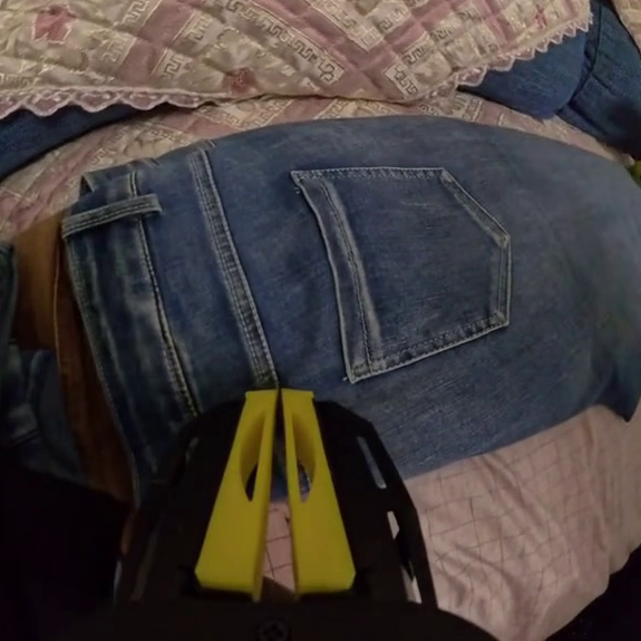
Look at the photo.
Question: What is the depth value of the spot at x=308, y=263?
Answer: 27.7 centimeters.

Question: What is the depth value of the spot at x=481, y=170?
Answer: 37.2 centimeters.

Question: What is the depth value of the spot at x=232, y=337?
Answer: 24.6 centimeters.

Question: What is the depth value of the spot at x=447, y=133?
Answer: 38.8 centimeters.

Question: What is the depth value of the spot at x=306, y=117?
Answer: 37.9 centimeters.

